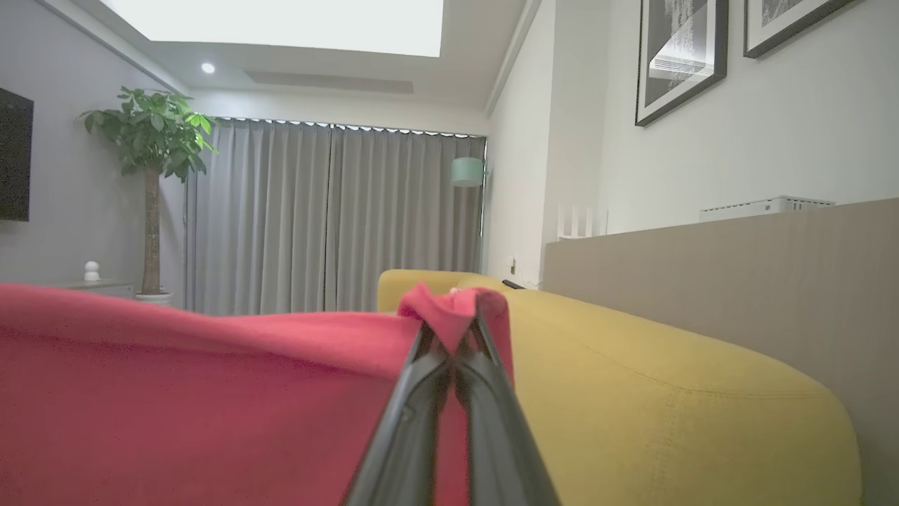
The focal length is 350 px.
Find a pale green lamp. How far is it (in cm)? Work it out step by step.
Position in the image: (467, 172)
Opposite edges: (450, 171), (484, 172)
Apparent span = sqrt((484 - 450)^2 + (172 - 171)^2) = 34 px
Physical span ≈ 28.7 cm
Distance from the camera = focal length * physical span / apparent span = 350 * 28.7 / 34 = 295.4 cm
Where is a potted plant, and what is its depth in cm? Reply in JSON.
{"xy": [151, 141], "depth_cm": 246.5}
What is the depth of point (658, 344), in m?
0.508
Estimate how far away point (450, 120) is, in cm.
341.0
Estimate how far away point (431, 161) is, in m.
3.457
